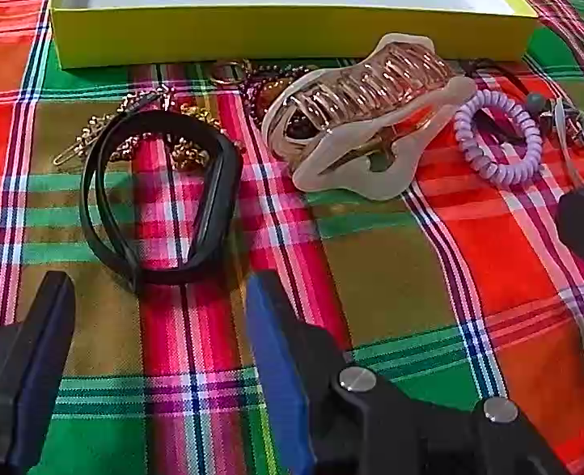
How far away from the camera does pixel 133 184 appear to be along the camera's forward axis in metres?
0.182

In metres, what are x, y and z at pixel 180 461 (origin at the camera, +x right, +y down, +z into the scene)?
(-0.028, 0.065, 0.130)

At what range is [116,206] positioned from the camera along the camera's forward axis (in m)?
0.175

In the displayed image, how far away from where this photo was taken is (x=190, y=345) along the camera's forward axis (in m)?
0.153

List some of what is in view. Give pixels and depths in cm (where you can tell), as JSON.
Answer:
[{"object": "empty yellow box", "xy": [287, 32], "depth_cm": 22.6}, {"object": "black band", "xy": [162, 202]}]

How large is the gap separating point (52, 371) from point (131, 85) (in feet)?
0.524

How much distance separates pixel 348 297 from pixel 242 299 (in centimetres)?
3.7

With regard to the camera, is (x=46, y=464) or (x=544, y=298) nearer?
(x=46, y=464)

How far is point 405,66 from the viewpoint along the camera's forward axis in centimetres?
18.0

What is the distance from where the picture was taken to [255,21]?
216mm

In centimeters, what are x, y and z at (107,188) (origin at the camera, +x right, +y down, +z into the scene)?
(-6.9, -1.8, 17.8)

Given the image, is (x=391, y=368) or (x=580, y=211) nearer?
(x=580, y=211)

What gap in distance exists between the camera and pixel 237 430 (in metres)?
0.139

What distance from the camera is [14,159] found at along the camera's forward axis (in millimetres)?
175

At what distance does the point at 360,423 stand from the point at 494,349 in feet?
0.356

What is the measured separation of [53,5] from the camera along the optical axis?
19.6 cm

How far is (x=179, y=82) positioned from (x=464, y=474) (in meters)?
0.200
